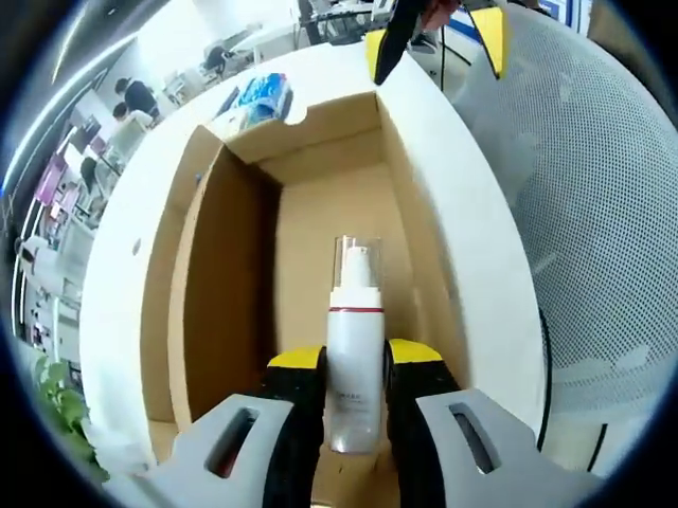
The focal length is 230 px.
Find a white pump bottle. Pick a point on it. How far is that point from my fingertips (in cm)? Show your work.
Where the fingertips would meet: at (344, 337), depth ≈ 12.4 cm
White pump bottle: at (351, 355), depth ≈ 10.0 cm
Forward = object depth − fingertip depth = 10.0 − 12.4 = -2.4 cm
Right of the fingertips ≈ 0.4 cm
Down from the fingertips ≈ -0.1 cm
Straight-line distance = √(forward² + right² + down²) = √((-2.4)² + 0.4² + (-0.1)²) = 2.4 cm
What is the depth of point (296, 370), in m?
0.080
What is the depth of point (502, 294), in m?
0.163
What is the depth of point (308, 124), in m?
0.178
